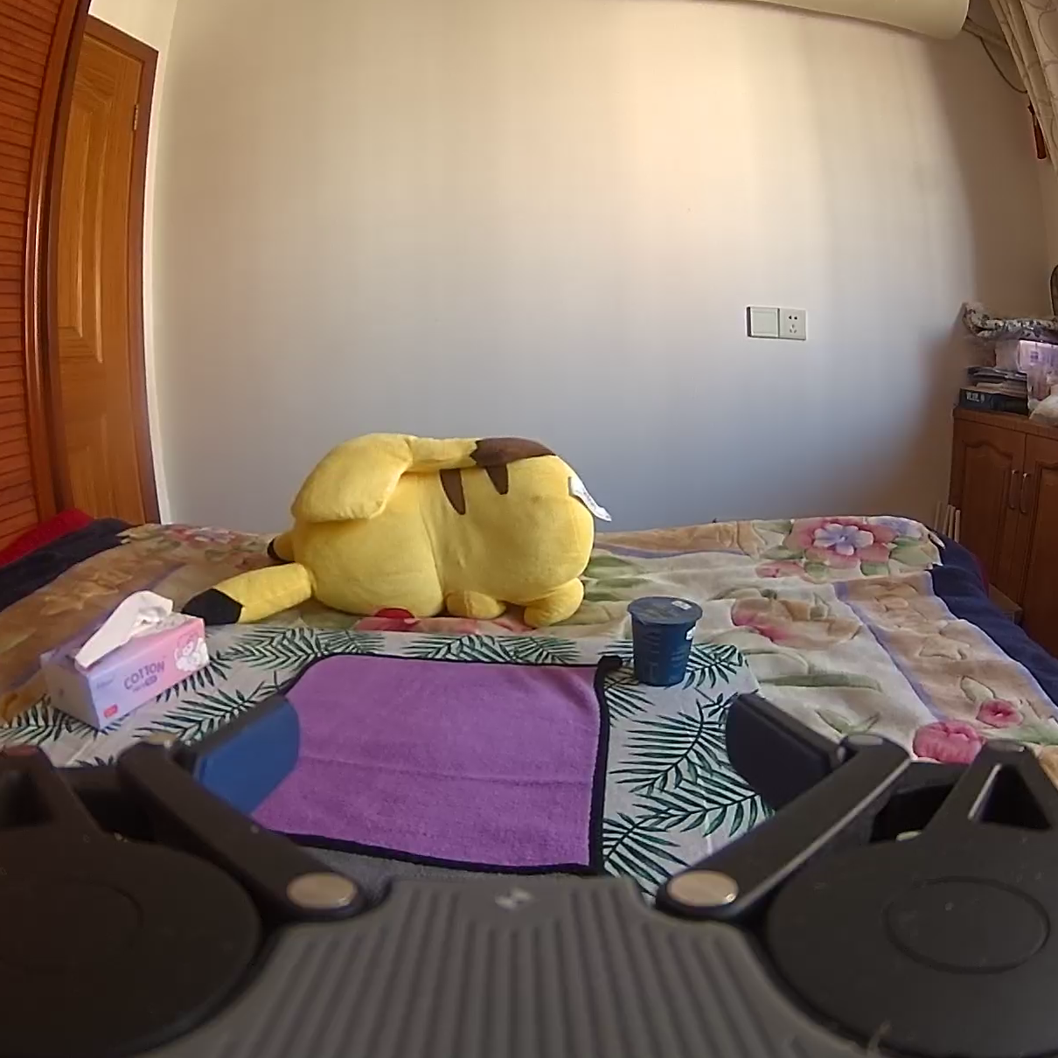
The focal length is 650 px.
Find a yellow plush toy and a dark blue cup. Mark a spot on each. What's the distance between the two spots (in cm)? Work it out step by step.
Yellow plush toy: pixel (422, 525), depth ~ 77.8 cm
Dark blue cup: pixel (665, 621), depth ~ 55.5 cm
Gap across the image ~ 25.9 cm
Depth gap = 77.8 - 55.5 = 22.3 cm
Total distance = sqrt(gap across the image**2 + depth gap**2) = sqrt(25.9**2 + 22.3**2) = 34.2 cm
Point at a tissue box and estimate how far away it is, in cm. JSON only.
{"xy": [130, 676], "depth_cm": 49.7}
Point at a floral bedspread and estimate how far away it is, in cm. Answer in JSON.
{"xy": [835, 616], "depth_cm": 73.2}
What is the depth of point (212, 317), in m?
1.778
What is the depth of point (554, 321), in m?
1.675
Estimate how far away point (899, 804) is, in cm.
7.2
